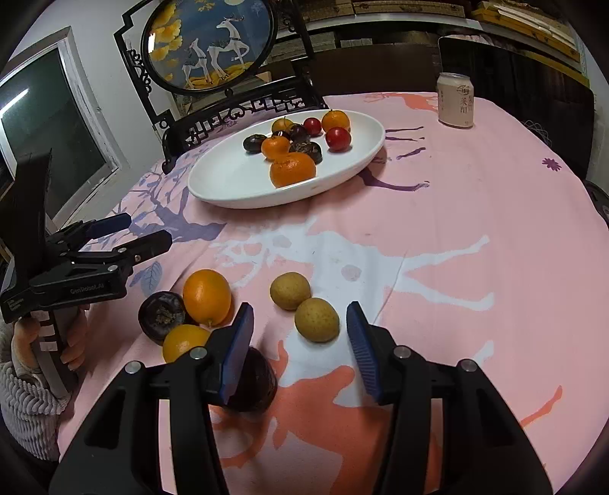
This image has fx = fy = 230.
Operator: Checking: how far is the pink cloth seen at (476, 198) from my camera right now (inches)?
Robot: 6.7
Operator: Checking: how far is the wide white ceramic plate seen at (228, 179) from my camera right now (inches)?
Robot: 11.6
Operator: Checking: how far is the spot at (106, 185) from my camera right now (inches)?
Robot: 36.7
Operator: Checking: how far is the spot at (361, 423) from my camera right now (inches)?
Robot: 3.6
